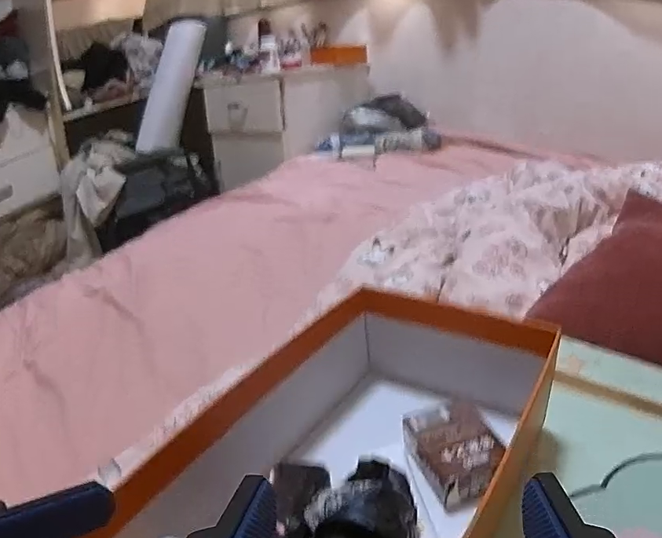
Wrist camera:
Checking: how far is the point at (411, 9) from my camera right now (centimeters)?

140.0

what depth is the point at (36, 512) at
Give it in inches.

4.9

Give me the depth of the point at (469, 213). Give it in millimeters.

803

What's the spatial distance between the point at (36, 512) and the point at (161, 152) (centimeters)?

161.6

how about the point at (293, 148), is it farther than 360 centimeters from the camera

no

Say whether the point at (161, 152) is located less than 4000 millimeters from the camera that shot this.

yes

